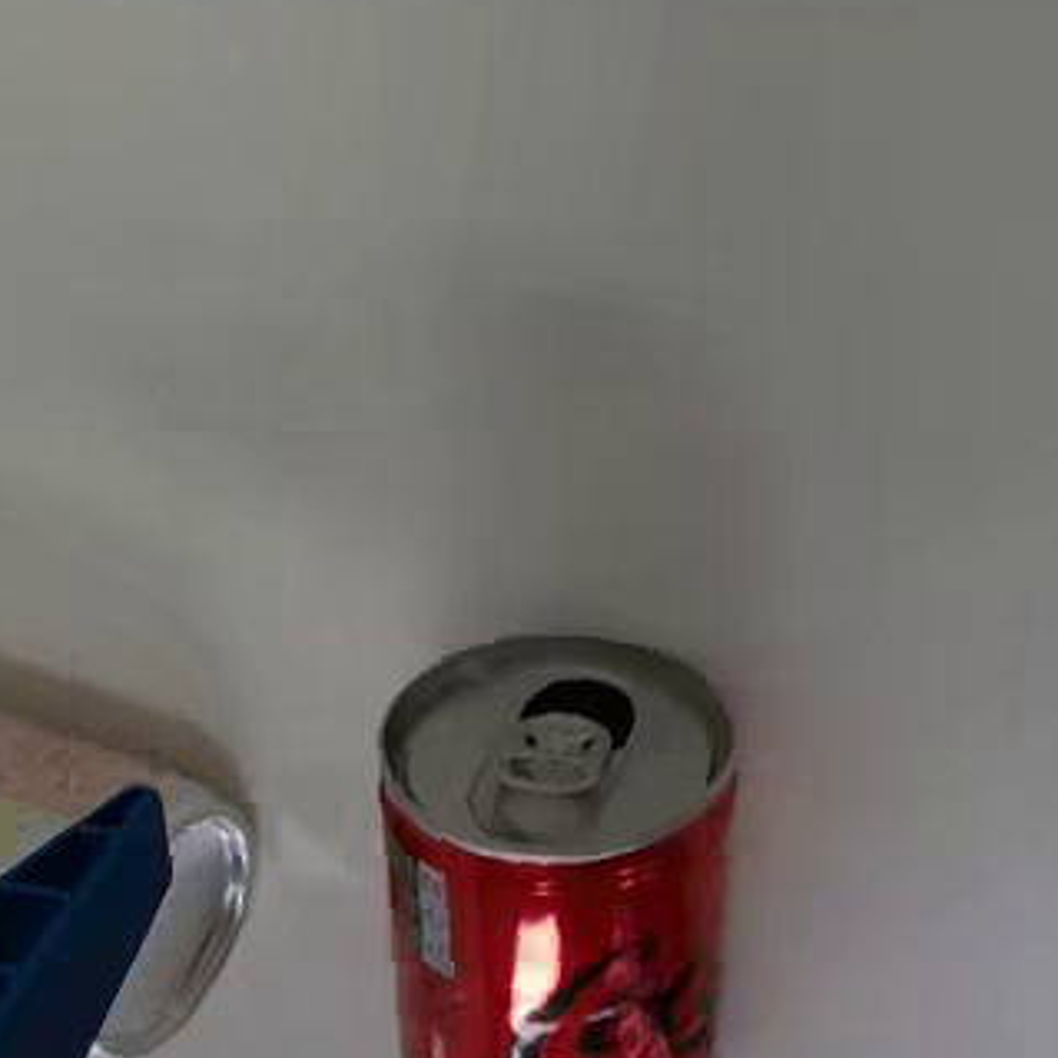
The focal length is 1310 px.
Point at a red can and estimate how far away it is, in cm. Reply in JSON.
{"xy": [555, 863], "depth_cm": 16.9}
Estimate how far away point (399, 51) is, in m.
0.190
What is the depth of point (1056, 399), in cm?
17.5
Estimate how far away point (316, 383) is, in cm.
21.7
